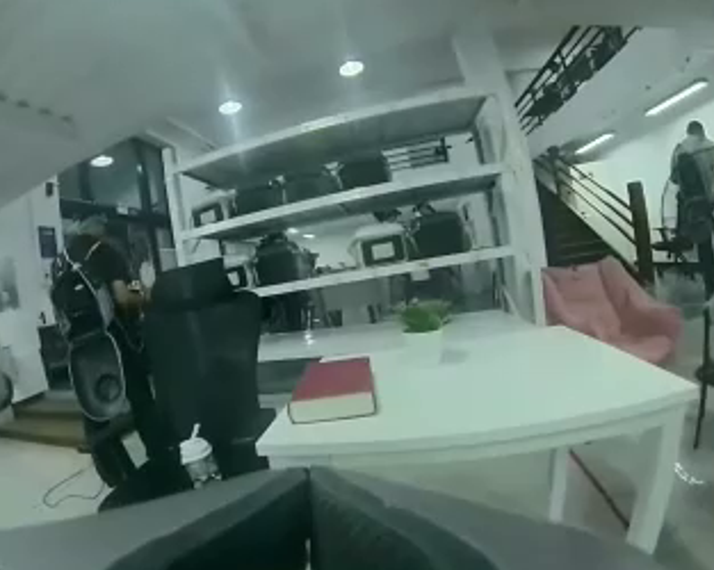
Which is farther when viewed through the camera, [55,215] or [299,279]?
[55,215]

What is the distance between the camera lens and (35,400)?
274.0 cm

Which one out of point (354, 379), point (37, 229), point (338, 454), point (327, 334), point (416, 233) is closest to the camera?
point (338, 454)

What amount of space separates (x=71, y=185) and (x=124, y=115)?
294.6 centimetres

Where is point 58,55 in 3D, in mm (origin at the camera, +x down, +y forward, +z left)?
(-1596, 1543, 1930)

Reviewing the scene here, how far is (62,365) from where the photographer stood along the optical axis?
10.273 ft

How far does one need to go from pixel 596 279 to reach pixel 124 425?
2.587 metres

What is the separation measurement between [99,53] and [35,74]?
516 millimetres

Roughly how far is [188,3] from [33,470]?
11.384ft

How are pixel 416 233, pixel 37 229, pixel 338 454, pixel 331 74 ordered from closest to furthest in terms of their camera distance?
pixel 338 454 < pixel 416 233 < pixel 331 74 < pixel 37 229

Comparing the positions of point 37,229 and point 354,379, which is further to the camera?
point 37,229

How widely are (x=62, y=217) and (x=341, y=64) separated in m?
4.476

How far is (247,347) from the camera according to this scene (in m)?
1.154

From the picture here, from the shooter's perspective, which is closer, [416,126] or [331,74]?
[416,126]

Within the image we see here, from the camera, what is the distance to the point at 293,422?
0.636m

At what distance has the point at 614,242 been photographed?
13.866 ft

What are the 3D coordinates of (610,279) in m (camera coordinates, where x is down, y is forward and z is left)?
(-0.048, 1.938, -1.578)

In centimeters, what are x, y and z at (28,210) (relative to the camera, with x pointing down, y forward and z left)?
(-106.6, 331.3, 431.5)

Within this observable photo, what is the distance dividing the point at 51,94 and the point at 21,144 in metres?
0.799

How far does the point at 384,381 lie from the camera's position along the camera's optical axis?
821 mm

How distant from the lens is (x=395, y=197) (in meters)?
2.001

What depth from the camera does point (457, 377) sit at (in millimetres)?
774

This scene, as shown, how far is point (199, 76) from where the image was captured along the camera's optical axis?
234.5 centimetres
